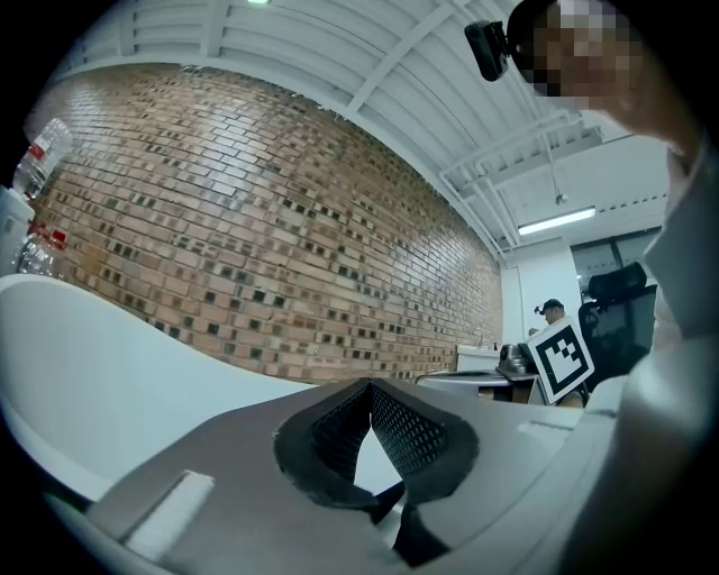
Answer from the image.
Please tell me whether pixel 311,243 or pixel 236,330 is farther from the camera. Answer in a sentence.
Between pixel 311,243 and pixel 236,330, the more distant from the lens is pixel 311,243.

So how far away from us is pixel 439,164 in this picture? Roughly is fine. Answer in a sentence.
Looking through the camera, pixel 439,164 is about 1735 mm away.

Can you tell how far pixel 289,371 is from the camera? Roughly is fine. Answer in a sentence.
The distance from the camera to pixel 289,371 is 684 mm.

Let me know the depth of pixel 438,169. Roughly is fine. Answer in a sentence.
From where the picture was taken, pixel 438,169 is about 1743 mm away.

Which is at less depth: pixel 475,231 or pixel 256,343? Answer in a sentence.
When pixel 475,231 and pixel 256,343 are compared by distance to the camera, the closer is pixel 256,343.

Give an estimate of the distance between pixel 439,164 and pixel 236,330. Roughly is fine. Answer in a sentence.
The distance from pixel 439,164 to pixel 236,330 is 2558 mm.

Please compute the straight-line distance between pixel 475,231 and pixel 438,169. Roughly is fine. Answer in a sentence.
Pixel 475,231 and pixel 438,169 sit about 1059 mm from each other.

